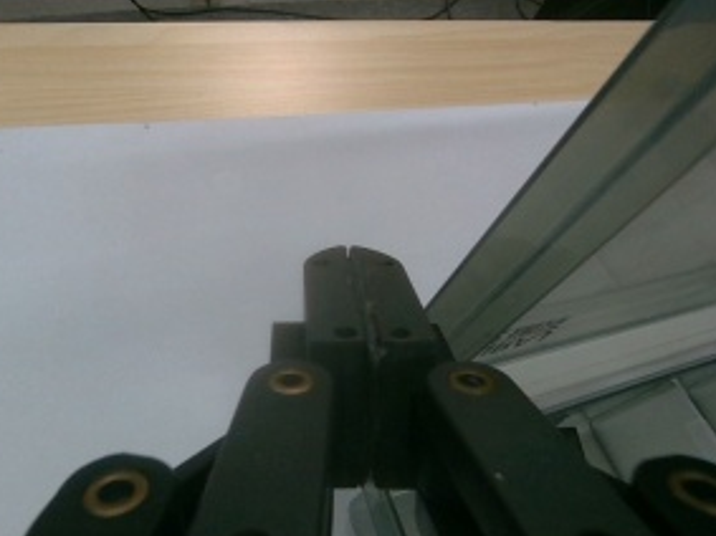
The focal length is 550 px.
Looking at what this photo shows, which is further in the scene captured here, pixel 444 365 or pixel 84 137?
pixel 84 137

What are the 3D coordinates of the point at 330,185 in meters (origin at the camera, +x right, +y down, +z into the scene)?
(-0.012, -0.035, 0.234)

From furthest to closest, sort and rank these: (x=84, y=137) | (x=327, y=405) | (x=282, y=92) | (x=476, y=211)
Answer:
1. (x=282, y=92)
2. (x=476, y=211)
3. (x=84, y=137)
4. (x=327, y=405)

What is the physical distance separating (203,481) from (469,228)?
19.5 cm

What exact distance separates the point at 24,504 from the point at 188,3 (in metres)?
1.442

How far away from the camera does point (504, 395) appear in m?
0.071

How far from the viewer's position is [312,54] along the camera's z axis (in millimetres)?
316

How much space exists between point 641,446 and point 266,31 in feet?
0.905

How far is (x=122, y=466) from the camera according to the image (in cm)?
5.8

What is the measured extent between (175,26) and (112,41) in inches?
1.48

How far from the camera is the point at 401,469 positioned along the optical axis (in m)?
0.080

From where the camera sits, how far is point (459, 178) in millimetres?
258

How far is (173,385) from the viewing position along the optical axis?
17.1cm

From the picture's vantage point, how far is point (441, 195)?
0.816 ft

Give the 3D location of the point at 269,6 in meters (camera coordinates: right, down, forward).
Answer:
(-0.233, -0.686, 1.409)

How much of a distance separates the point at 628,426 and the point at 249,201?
15.8cm

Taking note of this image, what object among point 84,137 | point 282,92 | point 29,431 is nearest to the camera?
point 29,431

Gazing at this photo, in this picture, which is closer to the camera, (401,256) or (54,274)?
(54,274)

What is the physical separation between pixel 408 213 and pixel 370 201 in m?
0.017

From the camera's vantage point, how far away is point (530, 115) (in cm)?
29.8

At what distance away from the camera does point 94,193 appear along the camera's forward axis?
0.657 ft

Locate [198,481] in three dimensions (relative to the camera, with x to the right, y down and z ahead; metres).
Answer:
(-0.018, 0.025, 0.062)

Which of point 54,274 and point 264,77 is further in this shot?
point 264,77
